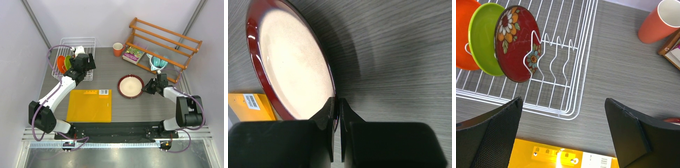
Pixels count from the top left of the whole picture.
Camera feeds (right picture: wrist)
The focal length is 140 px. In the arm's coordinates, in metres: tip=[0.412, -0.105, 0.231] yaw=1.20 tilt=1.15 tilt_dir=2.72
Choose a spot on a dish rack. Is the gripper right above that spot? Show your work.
Dish rack: pixel (586, 66)
Going straight down, the gripper lands at: (557, 113)
Error right in the image: about 0.077 m
Error up in the image: about 0.128 m
Image right, in the arm's axes = (cos(yaw), sin(yaw)) = (cos(1.20), sin(1.20)) = (0.362, 0.932)
Image up, in the arm's axes = (-sin(yaw), cos(yaw)) = (-0.932, 0.362)
Move = error right * image right + error up * image up = 0.077 * (0.362, 0.932) + 0.128 * (-0.932, 0.362) = (-0.091, 0.118) m
New position = tip + move = (0.412, -0.105) + (-0.091, 0.118) = (0.321, 0.013) m
Distance to move = sqrt((-0.091)^2 + 0.118^2) = 0.149 m
Lined up (within 0.02 m)? 0.149 >= 0.02, so no
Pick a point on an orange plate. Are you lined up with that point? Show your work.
Orange plate: pixel (463, 39)
Going straight down, the gripper lands at: (557, 113)
Error right in the image: about -0.198 m
Error up in the image: about 0.144 m
Image right, in the arm's axes = (cos(yaw), sin(yaw)) = (cos(1.20), sin(1.20)) = (0.362, 0.932)
Image up, in the arm's axes = (-sin(yaw), cos(yaw)) = (-0.932, 0.362)
Move = error right * image right + error up * image up = -0.198 * (0.362, 0.932) + 0.144 * (-0.932, 0.362) = (-0.206, -0.132) m
New position = tip + move = (0.412, -0.105) + (-0.206, -0.132) = (0.206, -0.237) m
Distance to move = sqrt((-0.206)^2 + (-0.132)^2) = 0.245 m
Lined up (within 0.02 m)? 0.245 >= 0.02, so no
